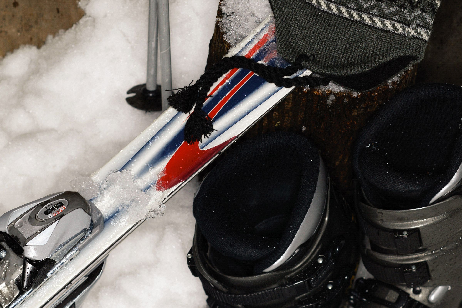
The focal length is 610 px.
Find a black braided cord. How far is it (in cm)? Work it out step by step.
Location: (213, 76)
Endpoints: (174, 108), (301, 65)
Span in pixels = sqrt((301 - 174)**2 + (108 - 65)**2) = 134 px
Actual span ~ 17.3 cm
Depth = focal length * actual span / span in pixels = 610 * 17.3 / 134 = 78.8 cm
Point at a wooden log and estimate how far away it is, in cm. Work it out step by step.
Location: (321, 115)
Endpoints: (207, 65), (358, 128)
Span in pixels = sqrt((358 - 207)**2 + (128 - 65)**2) = 164 px
Actual span ~ 22.2 cm
Depth = focal length * actual span / span in pixels = 610 * 22.2 / 164 = 82.6 cm
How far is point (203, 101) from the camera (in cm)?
78.1
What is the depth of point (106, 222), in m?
0.805
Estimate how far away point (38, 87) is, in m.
1.005
